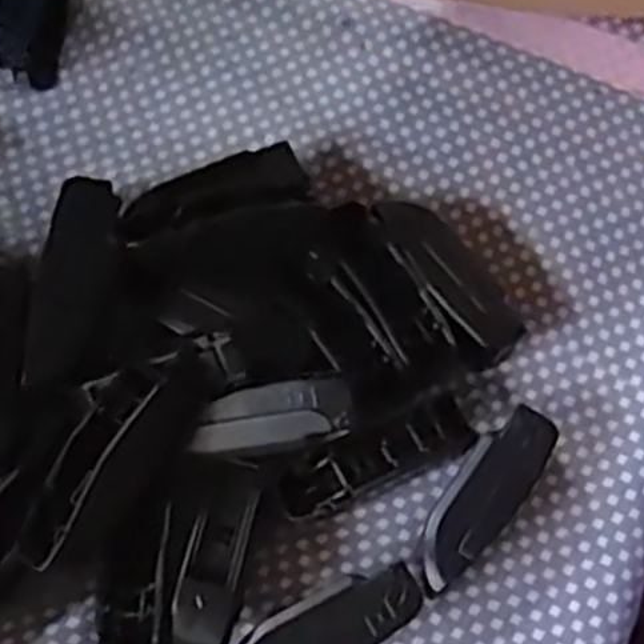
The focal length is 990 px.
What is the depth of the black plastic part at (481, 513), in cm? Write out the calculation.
Endpoints: (546, 416), (427, 587)
Actual size ≈ 5.5 cm
Size in pixels = √((546 - 427)² + (587 - 416)²) = 208 px
Depth = focal length · actual size / size in pixels = 990 · 5.5 / 208 = 26.2 cm
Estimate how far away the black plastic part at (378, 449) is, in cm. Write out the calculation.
Endpoints: (280, 502), (466, 417)
Actual size ≈ 5.5 cm
Size in pixels = √((466 - 280)² + (502 - 417)²) = 205 px
Depth = focal length · actual size / size in pixels = 990 · 5.5 / 205 = 26.6 cm
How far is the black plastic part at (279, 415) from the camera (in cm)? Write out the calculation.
Endpoints: (192, 435), (352, 406)
Actual size ≈ 4.1 cm
Size in pixels = √((352 - 192)² + (435 - 406)²) = 163 px
Depth = focal length · actual size / size in pixels = 990 · 4.1 / 163 = 24.9 cm
